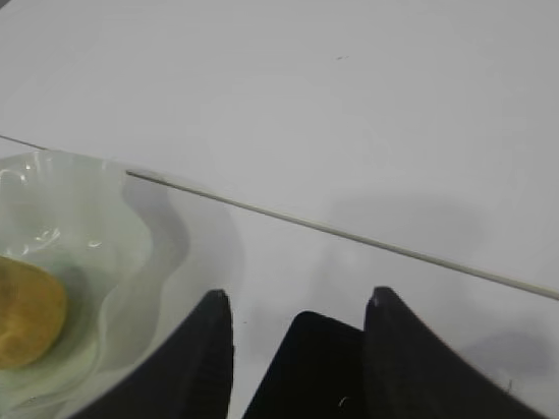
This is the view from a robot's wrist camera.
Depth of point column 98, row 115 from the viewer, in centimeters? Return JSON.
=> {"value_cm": 48.1}
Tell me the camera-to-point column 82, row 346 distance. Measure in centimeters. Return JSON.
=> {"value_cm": 32.6}
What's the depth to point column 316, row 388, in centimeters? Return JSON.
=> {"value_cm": 21.3}
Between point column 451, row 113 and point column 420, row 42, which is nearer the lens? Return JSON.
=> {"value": "point column 451, row 113"}
